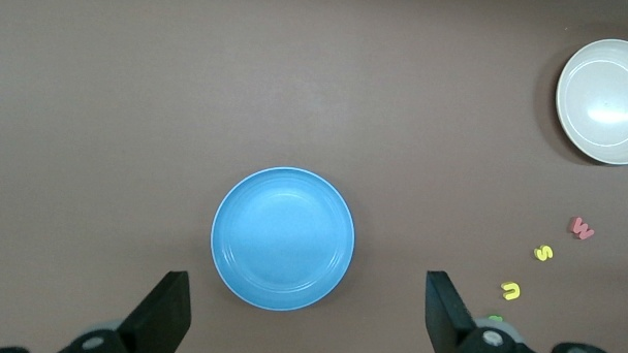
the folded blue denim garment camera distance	not in this picture
end effector advance needed to reach the blue plate	39.7 cm
